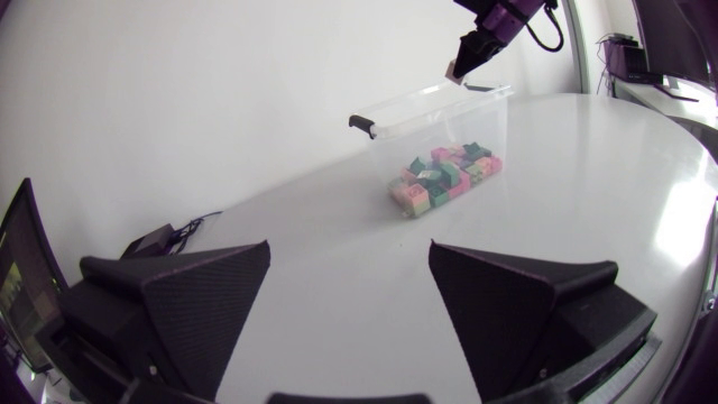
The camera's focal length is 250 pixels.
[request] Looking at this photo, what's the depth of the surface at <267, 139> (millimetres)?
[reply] The distance from the camera to the surface at <267, 139> is 725 millimetres.
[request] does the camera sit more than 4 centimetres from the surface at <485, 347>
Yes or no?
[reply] Yes.
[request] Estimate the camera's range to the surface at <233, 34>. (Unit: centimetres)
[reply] The surface at <233, 34> appears at a camera distance of 58.1 centimetres.
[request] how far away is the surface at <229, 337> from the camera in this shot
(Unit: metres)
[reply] Along the camera's viewing axis, the surface at <229, 337> is 0.070 metres out.
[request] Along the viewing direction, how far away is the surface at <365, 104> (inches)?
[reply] Relative to the camera, the surface at <365, 104> sits at a depth of 29.6 inches.
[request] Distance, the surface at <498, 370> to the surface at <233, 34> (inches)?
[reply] The straight-line distance between the surface at <498, 370> and the surface at <233, 34> is 31.7 inches.
